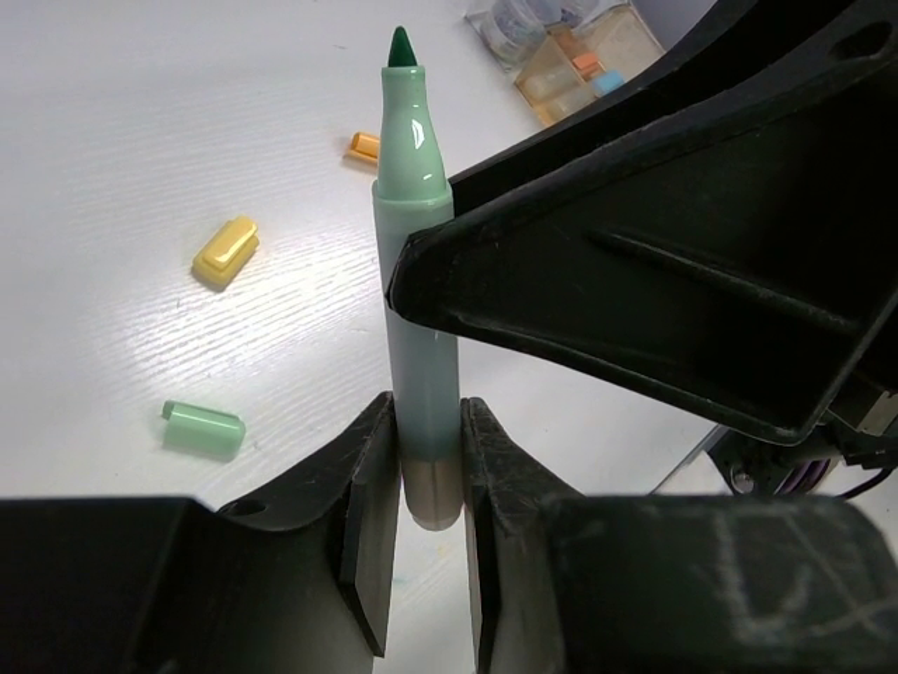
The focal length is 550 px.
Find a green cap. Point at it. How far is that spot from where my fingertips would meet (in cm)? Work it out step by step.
Where the fingertips would meet: pixel (431, 405), depth ≈ 14.9 cm
Green cap: pixel (206, 431), depth ≈ 29.7 cm
Ahead = object depth - fingertip depth = 29.7 - 14.9 = 14.8 cm
Right of the fingertips ≈ -12.8 cm
Down from the fingertips ≈ 3.1 cm
Total distance = √(ahead² + right² + down²) = √(14.8² + (-12.8)² + 3.1²) = 19.8 cm
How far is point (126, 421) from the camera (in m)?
0.293
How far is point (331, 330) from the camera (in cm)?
36.6
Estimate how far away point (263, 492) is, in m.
0.080
